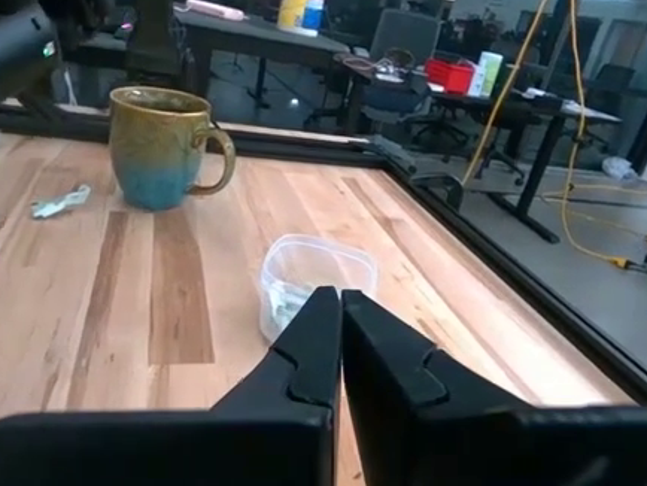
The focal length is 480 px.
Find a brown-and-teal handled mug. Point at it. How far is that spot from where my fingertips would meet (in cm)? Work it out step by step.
Where the fingertips would meet: pixel (345, 306), depth ≈ 10.9 cm
Brown-and-teal handled mug: pixel (163, 131), depth ≈ 46.2 cm
Ahead = object depth − fingertip depth = 46.2 − 10.9 = 35.3 cm
Right of the fingertips ≈ -14.1 cm
Down from the fingertips ≈ -10.8 cm
Straight-line distance = √(ahead² + right² + down²) = √(35.3² + (-14.1)² + (-10.8)²) = 39.5 cm
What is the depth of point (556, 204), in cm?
369.0
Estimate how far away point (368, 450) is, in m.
0.079
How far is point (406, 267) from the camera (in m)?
0.508
